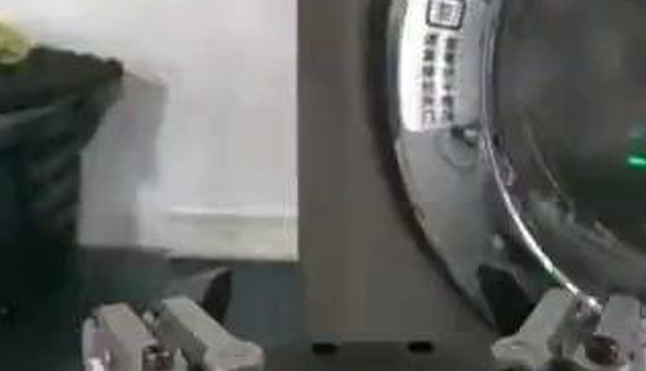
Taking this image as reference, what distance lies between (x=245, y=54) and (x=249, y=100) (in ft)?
0.299

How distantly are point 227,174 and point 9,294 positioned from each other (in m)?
0.439

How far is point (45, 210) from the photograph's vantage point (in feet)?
3.797

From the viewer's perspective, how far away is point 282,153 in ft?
4.322

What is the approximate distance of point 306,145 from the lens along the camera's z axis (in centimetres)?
53.5

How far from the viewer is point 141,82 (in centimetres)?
128.5

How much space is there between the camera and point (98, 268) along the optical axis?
1364 mm

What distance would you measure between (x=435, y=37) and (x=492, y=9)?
0.040 m

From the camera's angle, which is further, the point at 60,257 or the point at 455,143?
the point at 60,257

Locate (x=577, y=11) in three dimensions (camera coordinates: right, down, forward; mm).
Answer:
(189, -129, 485)

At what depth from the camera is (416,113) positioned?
0.446 metres

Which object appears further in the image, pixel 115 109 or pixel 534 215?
pixel 115 109

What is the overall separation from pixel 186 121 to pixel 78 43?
9.91 inches

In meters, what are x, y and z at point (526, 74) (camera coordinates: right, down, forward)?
(0.151, -0.082, 0.490)

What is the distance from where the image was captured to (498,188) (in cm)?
46.2

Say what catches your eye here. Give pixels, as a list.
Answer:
- chrome ring (437,72)

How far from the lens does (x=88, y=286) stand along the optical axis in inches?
51.10
